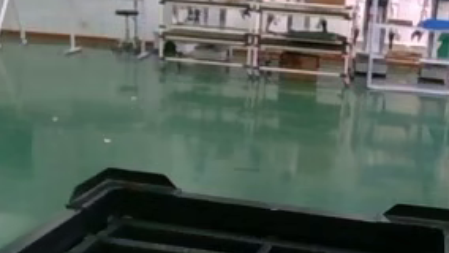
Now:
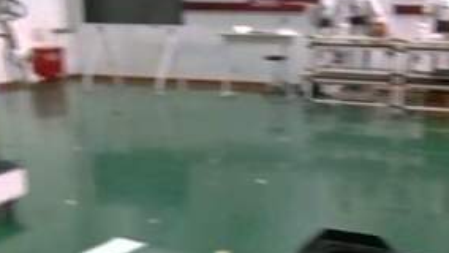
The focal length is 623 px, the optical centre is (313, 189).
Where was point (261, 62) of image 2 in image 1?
[111, 17]
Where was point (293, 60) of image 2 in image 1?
[145, 16]
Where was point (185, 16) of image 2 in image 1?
out of view
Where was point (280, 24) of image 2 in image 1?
out of view
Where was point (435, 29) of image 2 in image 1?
out of view
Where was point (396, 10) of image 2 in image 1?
out of view
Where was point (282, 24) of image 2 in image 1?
out of view
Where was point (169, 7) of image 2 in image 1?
out of view
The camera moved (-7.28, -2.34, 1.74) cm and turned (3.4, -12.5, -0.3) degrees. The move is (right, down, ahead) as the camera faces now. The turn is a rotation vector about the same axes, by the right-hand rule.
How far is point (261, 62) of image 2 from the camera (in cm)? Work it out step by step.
Match in image 1: (111, 17)
Lens distortion: small
With the camera's turn undone = (111, 17) rotated by (-3.4, 12.5, 0.3) degrees = (256, 62)
Shift in x = 256 - 261 = -5 px, too small to triangulate
Estimated depth ≈ 738.8 cm
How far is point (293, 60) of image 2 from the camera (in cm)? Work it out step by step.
Match in image 1: (145, 16)
Lens distortion: small
With the camera's turn undone = (145, 16) rotated by (-3.4, 12.5, 0.3) degrees = (287, 60)
Shift in x = 287 - 293 = -6 px, too small to triangulate
Estimated depth ≈ 734.7 cm
